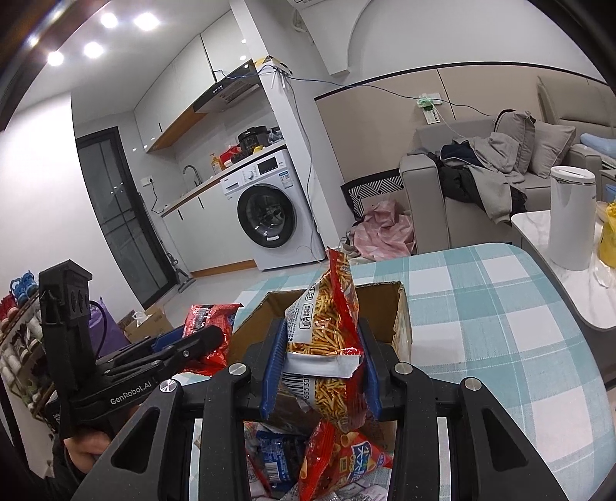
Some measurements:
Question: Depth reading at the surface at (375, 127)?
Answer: 1.94 m

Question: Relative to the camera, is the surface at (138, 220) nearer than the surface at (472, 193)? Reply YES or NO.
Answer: NO

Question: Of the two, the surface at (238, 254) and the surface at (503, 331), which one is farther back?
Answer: the surface at (238, 254)

